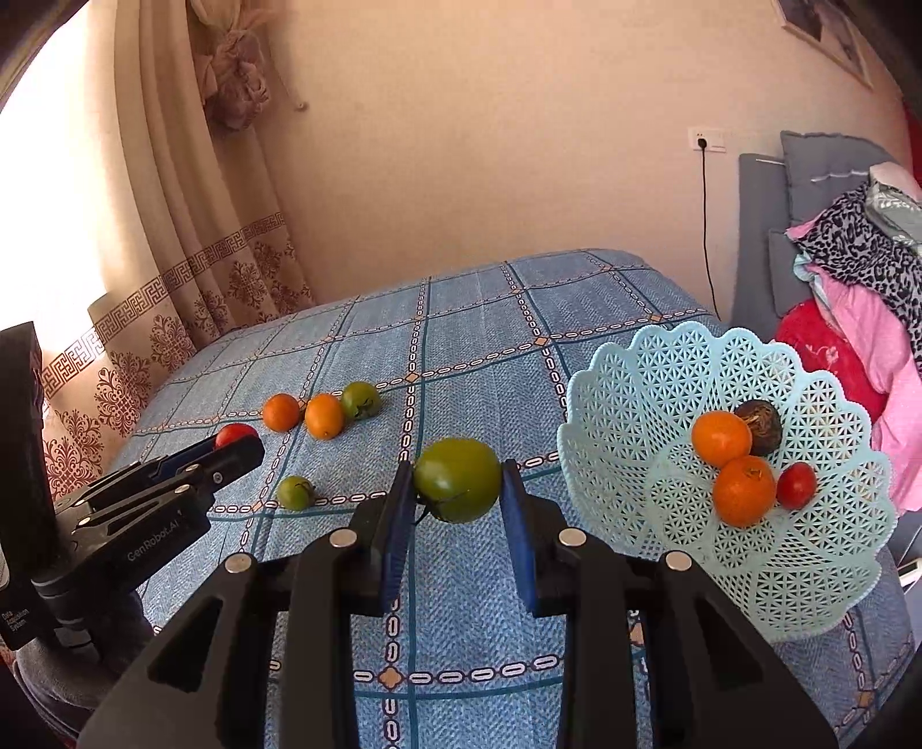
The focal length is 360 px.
please estimate depth for the small red tomato seen at (231, 432)
Use inches. Round it. Answer in JSON.
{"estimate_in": 7}
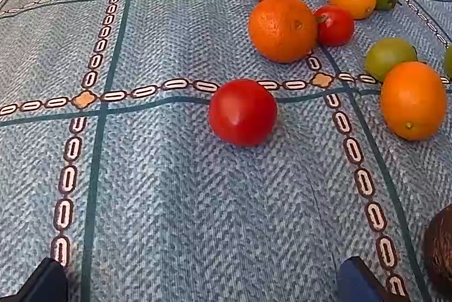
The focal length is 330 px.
please estimate depth for the small red tomato seen at (243, 112)
Use inches. Round it. Answer in JSON.
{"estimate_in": 5}
